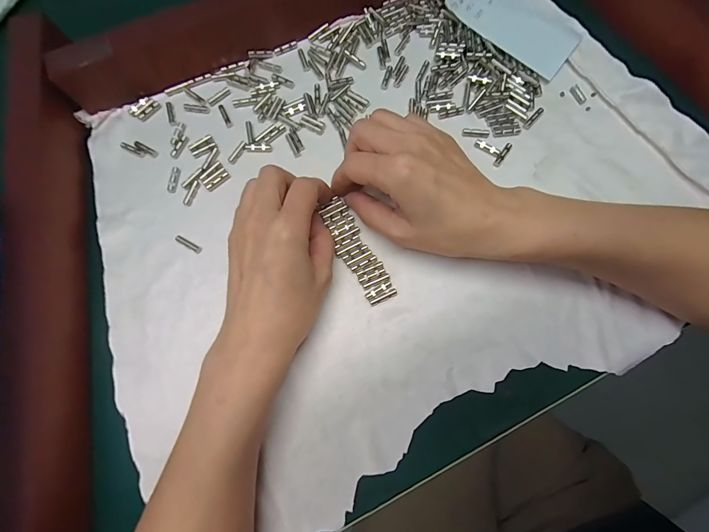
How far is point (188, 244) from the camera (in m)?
0.24
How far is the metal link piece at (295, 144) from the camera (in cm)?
25.9
